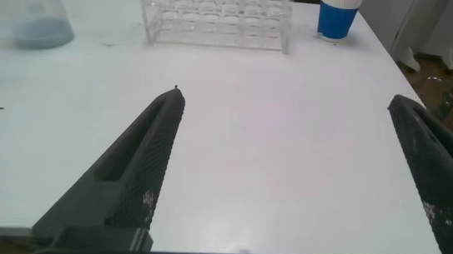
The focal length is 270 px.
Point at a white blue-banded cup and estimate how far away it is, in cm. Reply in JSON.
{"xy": [339, 6], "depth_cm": 46.6}
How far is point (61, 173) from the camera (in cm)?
26.5
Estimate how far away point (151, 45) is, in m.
0.450
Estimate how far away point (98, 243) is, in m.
0.058
